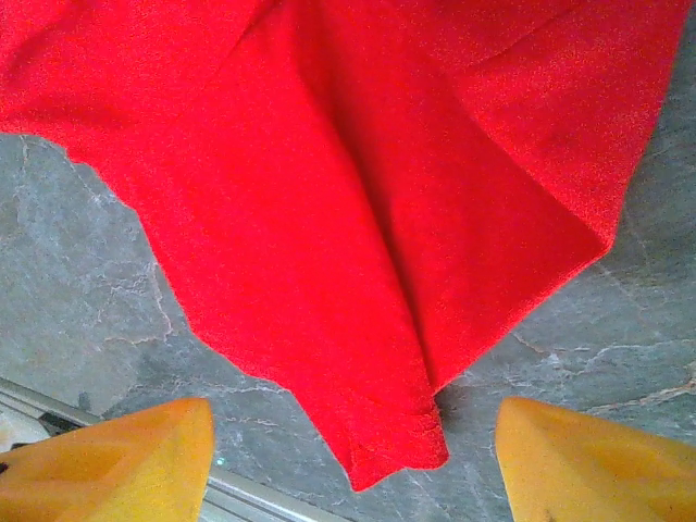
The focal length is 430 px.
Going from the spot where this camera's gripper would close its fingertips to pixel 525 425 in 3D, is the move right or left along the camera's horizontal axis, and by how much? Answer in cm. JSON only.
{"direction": "right", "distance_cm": 3.2}

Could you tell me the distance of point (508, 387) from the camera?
139mm

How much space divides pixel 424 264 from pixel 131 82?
11.9 cm

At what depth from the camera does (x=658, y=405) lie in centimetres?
11.6

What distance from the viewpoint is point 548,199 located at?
4.01 inches

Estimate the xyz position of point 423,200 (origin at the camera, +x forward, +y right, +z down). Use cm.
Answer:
(11.8, 2.0, -1.6)

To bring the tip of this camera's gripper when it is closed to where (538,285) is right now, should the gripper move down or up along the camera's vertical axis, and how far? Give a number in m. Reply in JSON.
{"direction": "up", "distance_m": 0.028}

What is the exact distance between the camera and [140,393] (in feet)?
1.01

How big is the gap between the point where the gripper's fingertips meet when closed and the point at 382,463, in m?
0.10

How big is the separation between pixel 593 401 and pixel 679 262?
0.05 metres

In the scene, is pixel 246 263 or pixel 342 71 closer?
pixel 342 71

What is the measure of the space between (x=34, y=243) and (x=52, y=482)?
266 mm

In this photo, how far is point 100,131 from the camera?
16.3 centimetres

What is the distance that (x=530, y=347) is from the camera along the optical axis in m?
0.13

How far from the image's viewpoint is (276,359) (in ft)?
0.59

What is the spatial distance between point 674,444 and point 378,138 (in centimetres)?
9.0

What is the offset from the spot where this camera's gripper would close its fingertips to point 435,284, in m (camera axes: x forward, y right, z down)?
(0.035, 0.025, -0.027)

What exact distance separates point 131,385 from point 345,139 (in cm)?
27.9

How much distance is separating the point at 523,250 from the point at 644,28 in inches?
2.08

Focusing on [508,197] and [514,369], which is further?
[514,369]

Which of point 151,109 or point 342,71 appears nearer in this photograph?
point 342,71

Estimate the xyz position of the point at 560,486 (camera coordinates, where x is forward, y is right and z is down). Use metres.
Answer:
(0.067, 0.033, 0.036)

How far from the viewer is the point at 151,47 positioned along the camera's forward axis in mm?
135

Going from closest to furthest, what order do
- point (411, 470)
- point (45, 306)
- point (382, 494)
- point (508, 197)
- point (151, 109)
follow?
point (508, 197) → point (151, 109) → point (411, 470) → point (382, 494) → point (45, 306)

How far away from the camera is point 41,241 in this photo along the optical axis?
262mm

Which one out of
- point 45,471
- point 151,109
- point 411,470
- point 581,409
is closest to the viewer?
point 45,471

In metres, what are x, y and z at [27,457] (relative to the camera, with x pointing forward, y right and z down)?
(0.066, -0.051, 0.031)
